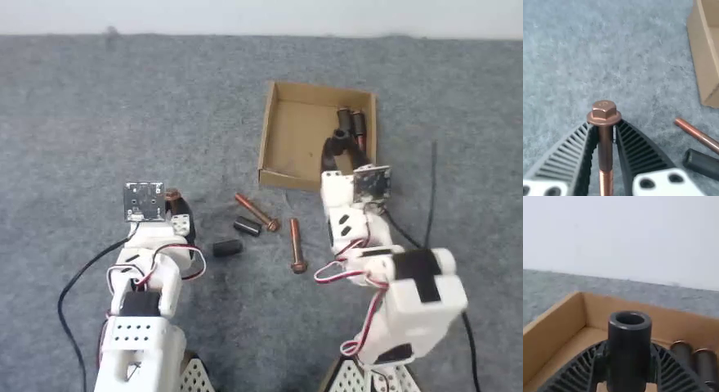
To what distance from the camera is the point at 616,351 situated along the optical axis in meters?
0.114

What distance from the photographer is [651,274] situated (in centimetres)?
40.2

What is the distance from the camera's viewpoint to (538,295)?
378 millimetres

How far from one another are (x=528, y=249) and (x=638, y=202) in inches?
7.51

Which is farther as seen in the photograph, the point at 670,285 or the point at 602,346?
the point at 670,285

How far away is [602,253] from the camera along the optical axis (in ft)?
1.313

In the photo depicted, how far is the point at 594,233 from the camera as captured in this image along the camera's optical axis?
385 millimetres

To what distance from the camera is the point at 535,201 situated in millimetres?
379

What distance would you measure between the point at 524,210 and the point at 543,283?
0.109 meters

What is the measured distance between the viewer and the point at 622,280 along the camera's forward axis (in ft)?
1.365

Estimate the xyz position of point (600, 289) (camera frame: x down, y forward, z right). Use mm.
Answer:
(-7, 397, -30)

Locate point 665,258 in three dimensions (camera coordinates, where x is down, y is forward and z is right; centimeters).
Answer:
(-5.3, 38.3, 6.5)

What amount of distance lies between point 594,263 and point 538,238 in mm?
90

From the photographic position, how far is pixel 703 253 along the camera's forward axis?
36.6 centimetres

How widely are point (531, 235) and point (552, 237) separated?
3.3cm

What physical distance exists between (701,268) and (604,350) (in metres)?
0.296

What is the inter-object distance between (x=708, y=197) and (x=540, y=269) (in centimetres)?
27.8

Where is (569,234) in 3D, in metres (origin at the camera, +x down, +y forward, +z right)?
(-0.088, 0.396, -0.076)

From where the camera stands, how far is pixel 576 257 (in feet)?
1.356

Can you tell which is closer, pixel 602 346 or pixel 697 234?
pixel 602 346

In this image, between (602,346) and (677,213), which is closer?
(602,346)
